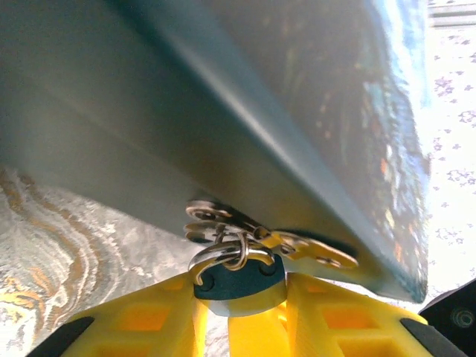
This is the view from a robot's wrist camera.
(1) Before the grasp: does the padlock fit within a 51 mm grip aperture? Answer in JSON.
Solution: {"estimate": true}
(2) Estimate depth: the padlock. I need it in mm. Answer in JSON.
Solution: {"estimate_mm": 82}
